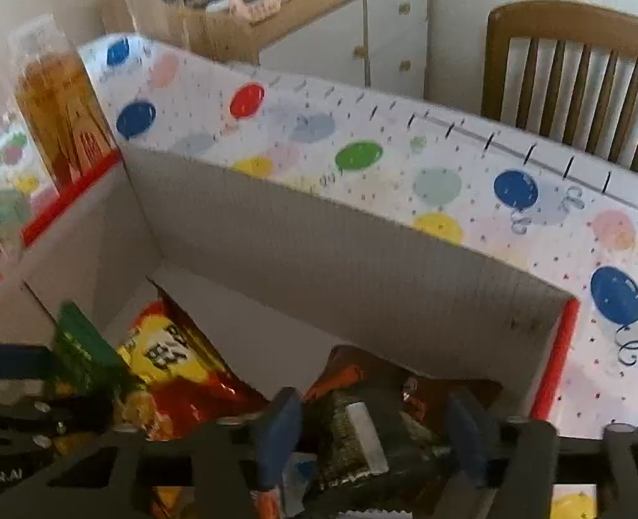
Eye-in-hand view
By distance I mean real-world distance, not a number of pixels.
- d(point (110, 240), point (528, 252)): 0.30 m
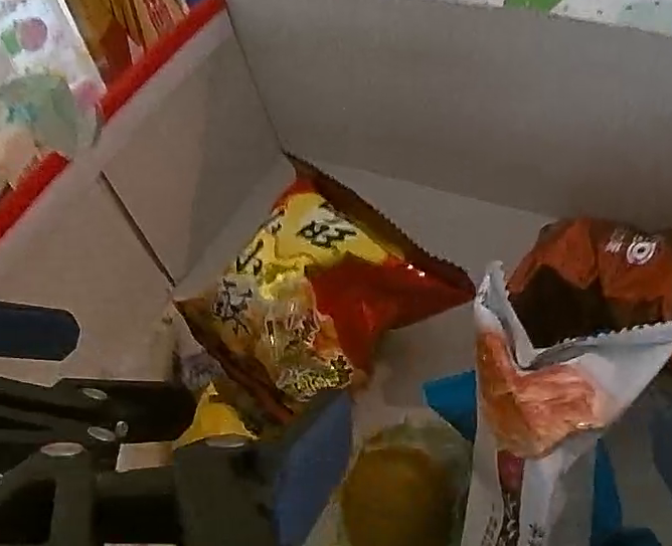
- d(point (611, 3), point (196, 307)): 0.31 m
